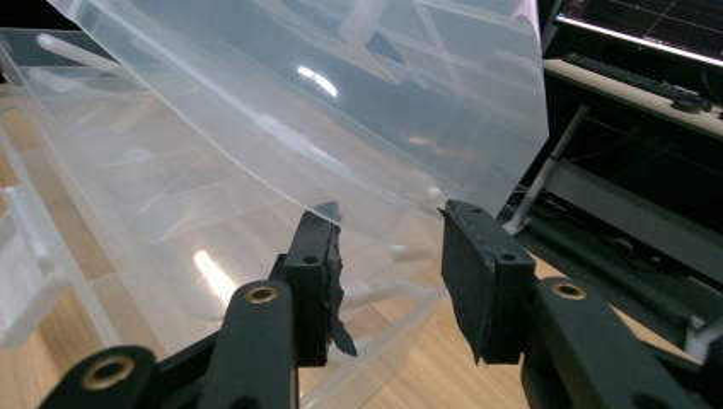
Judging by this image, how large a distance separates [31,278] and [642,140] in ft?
6.257

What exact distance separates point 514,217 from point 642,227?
468mm

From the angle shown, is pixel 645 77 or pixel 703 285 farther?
pixel 703 285

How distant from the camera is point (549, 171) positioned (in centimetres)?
151.3

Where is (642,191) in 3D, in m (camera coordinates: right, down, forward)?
(1.220, -0.061, 1.588)

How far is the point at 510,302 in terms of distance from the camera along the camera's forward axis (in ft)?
0.248

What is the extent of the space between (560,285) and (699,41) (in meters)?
1.605

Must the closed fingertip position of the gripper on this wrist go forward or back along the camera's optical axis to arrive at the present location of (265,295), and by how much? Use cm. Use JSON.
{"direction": "back", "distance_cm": 4.1}

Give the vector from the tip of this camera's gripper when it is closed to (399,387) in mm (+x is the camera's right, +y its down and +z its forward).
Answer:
(19, 121, 149)

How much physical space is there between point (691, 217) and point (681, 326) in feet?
1.502

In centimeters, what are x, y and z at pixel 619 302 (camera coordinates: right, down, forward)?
(103.6, 38.6, 146.4)

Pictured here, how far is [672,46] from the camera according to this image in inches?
47.75

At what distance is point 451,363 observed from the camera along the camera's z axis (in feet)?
0.941

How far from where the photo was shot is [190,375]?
2.43 inches

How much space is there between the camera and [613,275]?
1605 millimetres

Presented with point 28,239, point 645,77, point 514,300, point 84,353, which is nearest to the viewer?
point 514,300

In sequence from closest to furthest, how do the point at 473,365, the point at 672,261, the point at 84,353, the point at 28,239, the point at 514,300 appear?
the point at 514,300 → the point at 28,239 → the point at 84,353 → the point at 473,365 → the point at 672,261

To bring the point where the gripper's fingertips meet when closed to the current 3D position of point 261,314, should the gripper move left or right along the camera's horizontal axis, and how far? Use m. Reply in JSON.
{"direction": "left", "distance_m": 0.026}

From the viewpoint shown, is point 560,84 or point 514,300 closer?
point 514,300

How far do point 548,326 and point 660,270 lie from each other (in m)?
2.145

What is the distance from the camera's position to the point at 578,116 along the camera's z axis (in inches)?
54.13

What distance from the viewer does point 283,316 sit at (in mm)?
64

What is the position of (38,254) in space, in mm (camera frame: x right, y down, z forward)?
(-156, 24, 178)

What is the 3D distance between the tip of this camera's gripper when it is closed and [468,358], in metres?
0.229

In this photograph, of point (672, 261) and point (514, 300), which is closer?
point (514, 300)

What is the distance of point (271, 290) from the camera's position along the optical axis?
71mm

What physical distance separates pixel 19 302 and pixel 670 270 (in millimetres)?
2212
